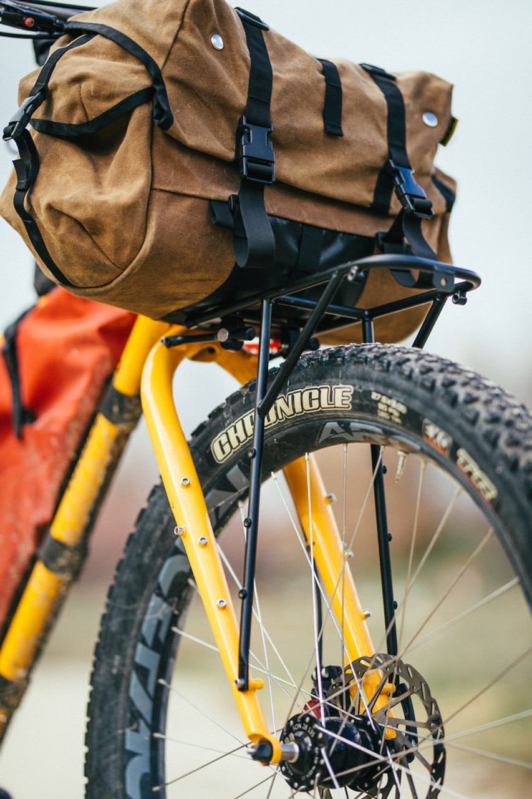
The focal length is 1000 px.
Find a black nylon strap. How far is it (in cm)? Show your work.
Position in the image: (254, 155)
Opposite edges: (254, 268), (256, 19)
Span in the image = √((256 − 254)² + (268 − 19)²) = 249 px
True span ≈ 23.6 cm
Depth = focal length × true span ÷ span in the image = 1000 × 23.6 ÷ 249 = 94.8 cm
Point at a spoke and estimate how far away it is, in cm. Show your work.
Position in the image: (315, 596)
Opposite edges: (305, 452), (322, 723)
Span in the image = √((322 − 305)² + (723 − 452)²) = 272 px
True span ≈ 26.7 cm
Depth = focal length × true span ÷ span in the image = 1000 × 26.7 ÷ 272 = 98.2 cm
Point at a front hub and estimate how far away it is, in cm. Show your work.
Position in the image: (332, 752)
Opposite edges: (281, 763), (382, 748)
Span in the image = √((382 − 281)² + (763 − 748)²) = 102 px
True span ≈ 9.0 cm
Depth = focal length × true span ÷ span in the image = 1000 × 9.0 ÷ 102 = 88.2 cm
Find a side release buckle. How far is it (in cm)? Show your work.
Position in the image: (255, 151)
Opposite edges: (244, 116), (263, 182)
Span in the image = √((263 − 244)² + (182 − 116)²) = 69 px
True span ≈ 6.5 cm
Depth = focal length × true span ÷ span in the image = 1000 × 6.5 ÷ 69 = 94.2 cm
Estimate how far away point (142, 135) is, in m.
0.905
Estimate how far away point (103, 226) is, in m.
0.906
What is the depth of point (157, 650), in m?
1.160
